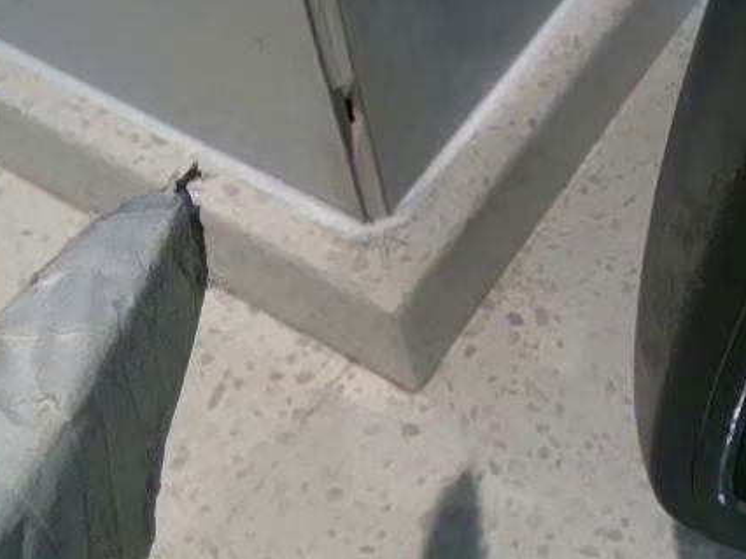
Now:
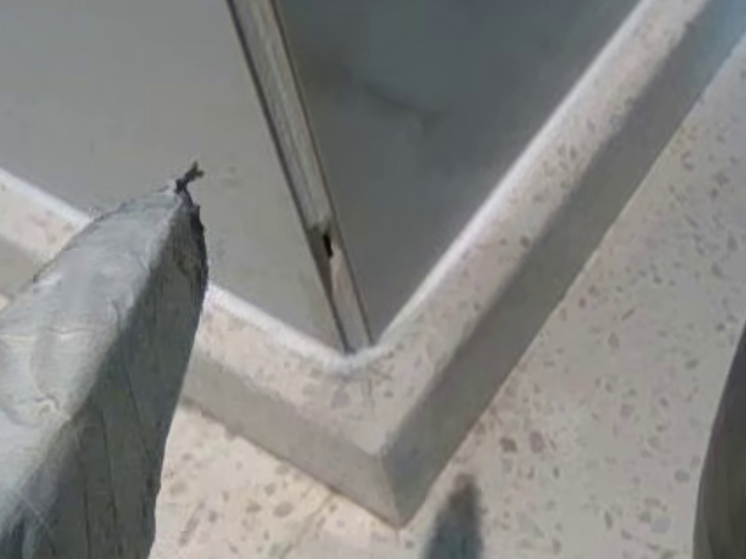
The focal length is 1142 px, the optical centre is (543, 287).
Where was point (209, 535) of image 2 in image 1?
[234, 400]
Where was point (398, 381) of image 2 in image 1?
[414, 247]
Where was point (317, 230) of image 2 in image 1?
[341, 93]
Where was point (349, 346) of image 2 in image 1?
[367, 213]
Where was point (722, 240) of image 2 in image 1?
hidden
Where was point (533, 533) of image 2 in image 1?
[539, 397]
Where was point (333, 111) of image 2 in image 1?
out of view
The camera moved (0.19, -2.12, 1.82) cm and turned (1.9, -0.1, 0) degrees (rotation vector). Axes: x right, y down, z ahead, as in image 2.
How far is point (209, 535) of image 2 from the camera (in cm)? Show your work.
Match in image 1: (234, 400)
Lens distortion: small
With the camera's turn undone = (234, 400) rotated by (-1.9, 0.1, 0) degrees = (235, 438)
Shift in y = 438 - 535 = -97 px
Pixels from centre = 438 - 287 = 151 px
Depth = (focal length · move down - pixels from centre · move ahead) / shift = (1142 · (-2.12) - 151 · 1.82) / (-97) = (-2421.04 - 274.82) / (-97) = -2695.86 / (-97) = 27.8 cm
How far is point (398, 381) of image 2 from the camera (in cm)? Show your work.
Match in image 1: (414, 247)
Lens distortion: small
With the camera's turn undone = (414, 247) rotated by (-1.9, 0.1, 0) degrees = (416, 285)
Shift in y = 285 - 381 = -96 px
Pixels from centre = 285 - 287 = -2 px
Depth = (focal length · move down - pixels from centre · move ahead) / shift = (1142 · (-2.12) - (-2) · 1.82) / (-96) = (-2421.04 - (-3.64)) / (-96) = -2417.4 / (-96) = 25.2 cm
